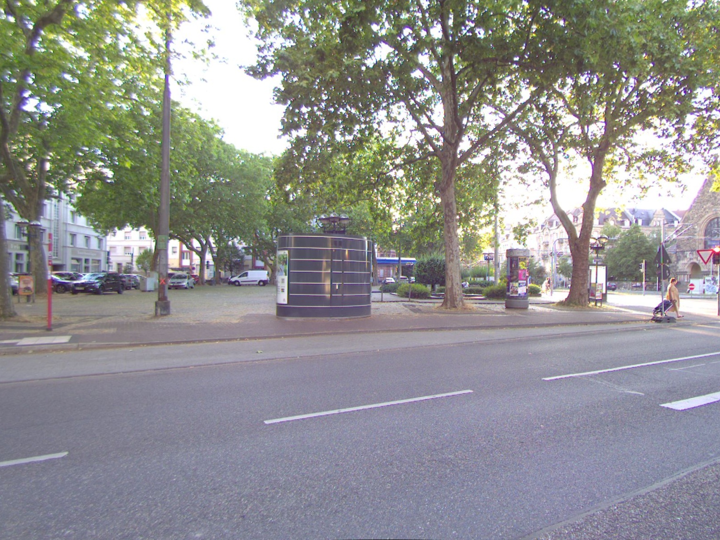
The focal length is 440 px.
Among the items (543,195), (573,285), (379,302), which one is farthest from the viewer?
(543,195)

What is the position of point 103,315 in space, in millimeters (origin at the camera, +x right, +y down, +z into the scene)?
(-8117, 1393, 14652)

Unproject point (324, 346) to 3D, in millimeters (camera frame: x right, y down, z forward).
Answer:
(-790, 1659, 10019)

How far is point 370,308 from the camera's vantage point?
18.0 metres

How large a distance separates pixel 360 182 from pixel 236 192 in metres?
29.6

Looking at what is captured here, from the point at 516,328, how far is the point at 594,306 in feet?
34.5

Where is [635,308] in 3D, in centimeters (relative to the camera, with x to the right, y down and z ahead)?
(1338, 180, 2066)

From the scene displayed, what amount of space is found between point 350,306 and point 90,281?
895 inches

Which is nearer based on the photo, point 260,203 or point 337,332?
point 337,332

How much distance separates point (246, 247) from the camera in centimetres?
6859

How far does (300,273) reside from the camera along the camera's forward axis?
14.6 metres

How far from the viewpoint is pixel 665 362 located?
7.60 m

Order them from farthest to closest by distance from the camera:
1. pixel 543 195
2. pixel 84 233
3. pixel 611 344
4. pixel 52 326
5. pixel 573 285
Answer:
pixel 84 233, pixel 543 195, pixel 573 285, pixel 52 326, pixel 611 344

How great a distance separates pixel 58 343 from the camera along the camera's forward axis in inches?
401

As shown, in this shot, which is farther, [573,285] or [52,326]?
[573,285]

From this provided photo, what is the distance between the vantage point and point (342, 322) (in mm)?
13911

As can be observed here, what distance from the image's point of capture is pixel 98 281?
99.8ft

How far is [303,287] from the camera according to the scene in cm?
1461

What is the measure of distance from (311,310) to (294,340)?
11.8 feet

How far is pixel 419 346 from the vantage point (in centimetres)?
1016

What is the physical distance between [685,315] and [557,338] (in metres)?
10.2

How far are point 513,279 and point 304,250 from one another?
11.2m

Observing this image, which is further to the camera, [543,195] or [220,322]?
[543,195]
